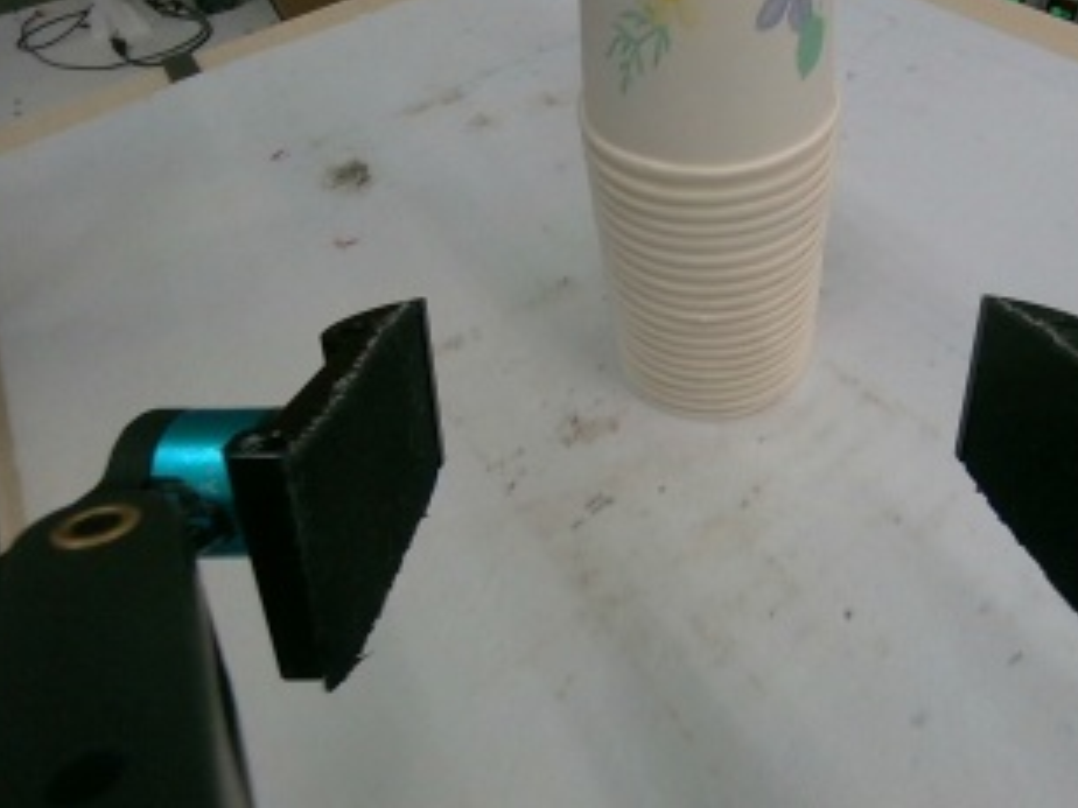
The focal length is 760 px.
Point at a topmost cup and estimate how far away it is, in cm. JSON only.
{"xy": [708, 78], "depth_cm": 17.5}
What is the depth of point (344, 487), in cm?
8.3
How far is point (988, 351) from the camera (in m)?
0.105
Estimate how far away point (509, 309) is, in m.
0.309
